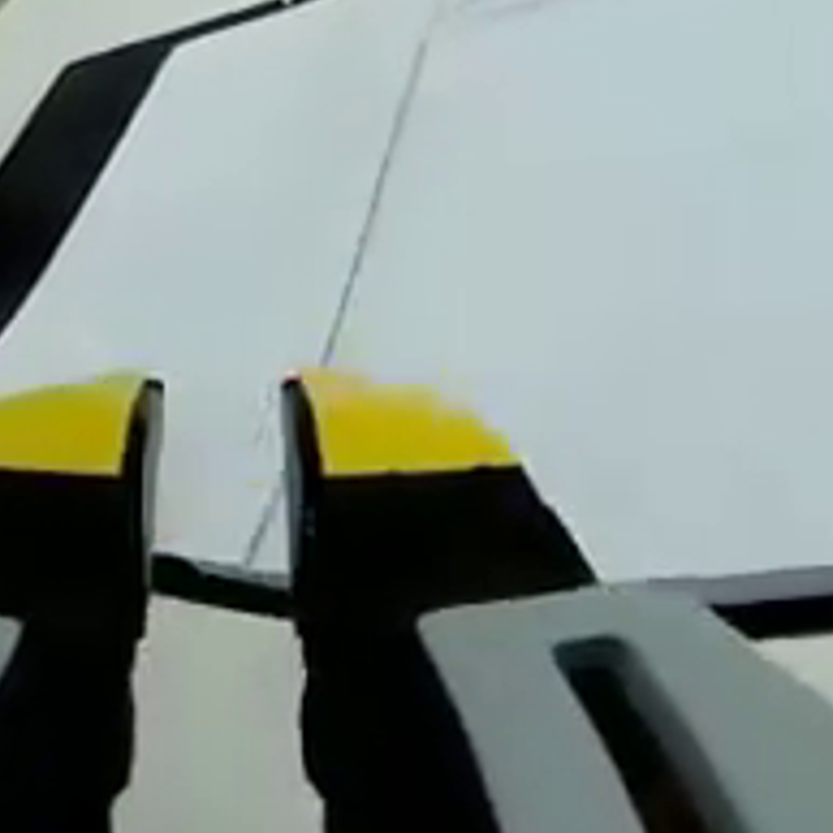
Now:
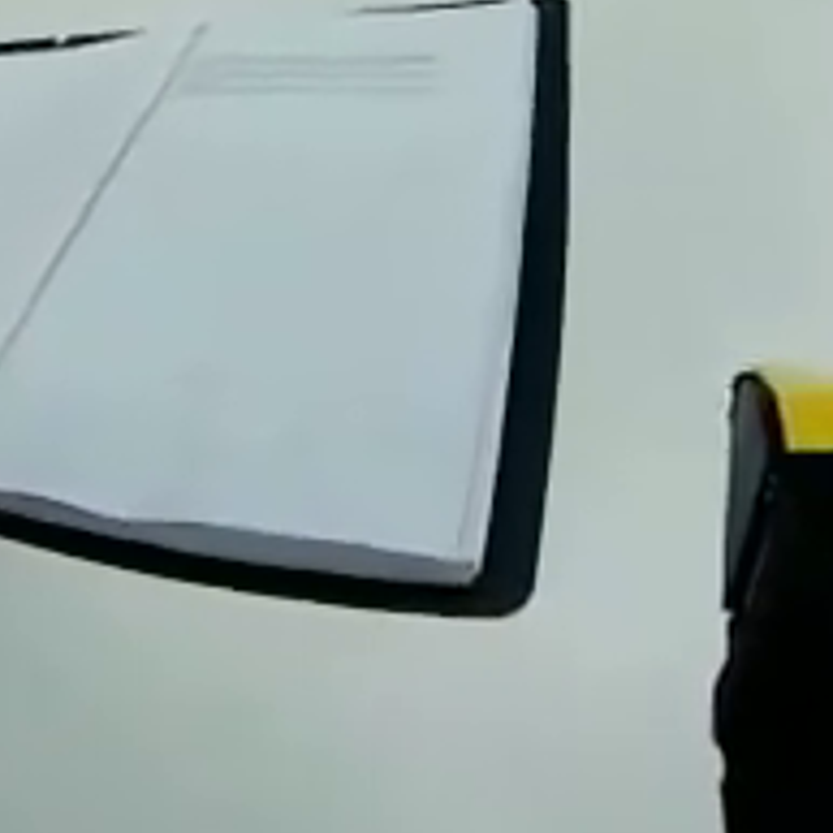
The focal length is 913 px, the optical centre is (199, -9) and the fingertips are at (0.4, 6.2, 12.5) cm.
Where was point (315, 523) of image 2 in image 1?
[767, 540]
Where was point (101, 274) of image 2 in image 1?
[418, 262]
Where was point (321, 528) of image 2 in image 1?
[771, 558]
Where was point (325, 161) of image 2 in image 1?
[650, 68]
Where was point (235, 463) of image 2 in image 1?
[649, 481]
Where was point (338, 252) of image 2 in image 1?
[703, 176]
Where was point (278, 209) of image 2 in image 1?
[613, 138]
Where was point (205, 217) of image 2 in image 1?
[527, 167]
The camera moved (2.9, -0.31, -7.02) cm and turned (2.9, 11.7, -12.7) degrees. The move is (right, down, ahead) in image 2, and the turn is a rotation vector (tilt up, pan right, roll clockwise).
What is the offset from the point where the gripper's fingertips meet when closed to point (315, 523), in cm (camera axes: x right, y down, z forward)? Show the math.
Same point in image 1: (767, 540)
Lens distortion: too large to triangulate
Estimated depth ≈ 22.5 cm
Right of the camera ≈ 3.3 cm
Down from the camera ≈ 15.0 cm
From the fingertips = (right, down, depth) − fingertips = (3.3, 15.0, 22.5) − (0.4, 6.2, 12.5) = (2.9, 8.8, 10.0) cm
Would the fingertips close on that exact spot? no
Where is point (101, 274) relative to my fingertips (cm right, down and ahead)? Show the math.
Same point in image 1: (418, 262)
Lens distortion: too large to triangulate
Estimated depth ≈ 35.2 cm
Right of the camera ≈ -3.9 cm
Down from the camera ≈ 11.3 cm
From the fingertips = (right, down, depth) − fingertips = (-3.9, 11.3, 35.2) − (0.4, 6.2, 12.5) = (-4.3, 5.1, 22.7) cm
Would the fingertips close on that exact spot? no
